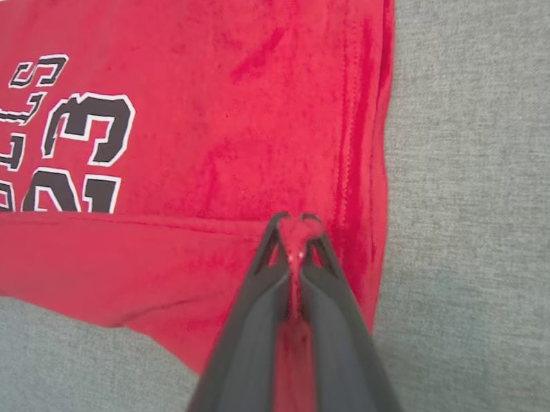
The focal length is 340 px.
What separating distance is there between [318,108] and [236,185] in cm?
5.0

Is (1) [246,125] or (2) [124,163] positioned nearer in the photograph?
(1) [246,125]

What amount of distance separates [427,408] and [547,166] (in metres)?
0.096

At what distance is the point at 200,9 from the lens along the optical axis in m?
0.177

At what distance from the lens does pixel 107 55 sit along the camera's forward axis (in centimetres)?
20.8

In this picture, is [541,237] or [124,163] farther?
[124,163]

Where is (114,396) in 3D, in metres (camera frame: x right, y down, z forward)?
(-0.084, 0.100, 0.182)

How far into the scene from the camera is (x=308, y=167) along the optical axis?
14.2cm

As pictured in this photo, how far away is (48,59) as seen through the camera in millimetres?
240

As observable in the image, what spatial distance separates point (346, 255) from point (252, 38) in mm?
110

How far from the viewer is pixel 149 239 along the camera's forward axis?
162mm

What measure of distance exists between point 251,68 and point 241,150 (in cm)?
4.0

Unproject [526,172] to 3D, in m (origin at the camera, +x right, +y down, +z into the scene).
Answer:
(0.090, -0.012, 0.118)

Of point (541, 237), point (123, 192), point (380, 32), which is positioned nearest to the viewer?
point (541, 237)

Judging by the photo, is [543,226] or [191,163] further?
[191,163]

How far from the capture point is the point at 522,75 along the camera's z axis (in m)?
0.122

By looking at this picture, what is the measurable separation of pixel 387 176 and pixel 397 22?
0.230 feet

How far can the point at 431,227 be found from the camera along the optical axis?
0.128m

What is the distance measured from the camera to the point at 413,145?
0.134 metres

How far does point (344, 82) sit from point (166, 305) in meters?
0.129

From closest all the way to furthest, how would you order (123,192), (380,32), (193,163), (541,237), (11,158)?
(541,237) < (380,32) < (193,163) < (123,192) < (11,158)

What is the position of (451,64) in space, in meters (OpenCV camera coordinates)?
(0.072, -0.058, 0.133)

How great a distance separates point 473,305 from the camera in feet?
0.392
